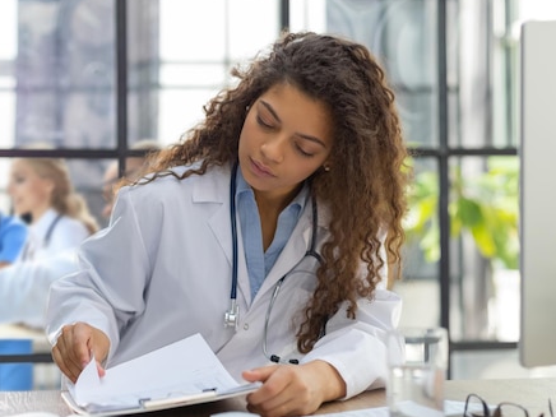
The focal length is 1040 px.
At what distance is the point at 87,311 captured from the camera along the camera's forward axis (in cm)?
193

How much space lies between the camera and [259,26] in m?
4.08

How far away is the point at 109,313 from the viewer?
2.04 m

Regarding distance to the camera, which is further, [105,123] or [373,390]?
[105,123]

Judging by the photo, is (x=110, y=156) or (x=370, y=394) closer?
(x=370, y=394)

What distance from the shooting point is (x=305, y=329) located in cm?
212

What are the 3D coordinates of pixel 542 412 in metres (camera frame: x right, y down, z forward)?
(0.41, 0.32, 1.62)

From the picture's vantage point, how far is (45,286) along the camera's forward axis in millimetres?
3857

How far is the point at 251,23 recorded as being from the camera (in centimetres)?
407

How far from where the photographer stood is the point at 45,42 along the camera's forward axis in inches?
154

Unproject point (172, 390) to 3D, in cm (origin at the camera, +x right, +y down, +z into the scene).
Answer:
(-16, 28, 161)

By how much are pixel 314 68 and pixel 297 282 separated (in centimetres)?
44

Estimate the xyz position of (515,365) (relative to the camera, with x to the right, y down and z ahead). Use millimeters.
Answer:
(971, 640, 4241)

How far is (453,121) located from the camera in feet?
13.7

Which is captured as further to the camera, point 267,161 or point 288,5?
point 288,5

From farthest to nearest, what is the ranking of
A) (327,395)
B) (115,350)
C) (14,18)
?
(14,18), (115,350), (327,395)

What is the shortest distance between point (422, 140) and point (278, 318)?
2.14 metres

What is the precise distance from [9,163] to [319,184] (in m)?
1.95

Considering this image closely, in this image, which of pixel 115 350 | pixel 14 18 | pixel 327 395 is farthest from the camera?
pixel 14 18

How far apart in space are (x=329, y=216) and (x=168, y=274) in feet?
1.22

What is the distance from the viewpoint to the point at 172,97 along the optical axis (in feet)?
13.1

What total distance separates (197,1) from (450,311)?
1.59 metres

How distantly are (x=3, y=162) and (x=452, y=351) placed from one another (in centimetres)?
190
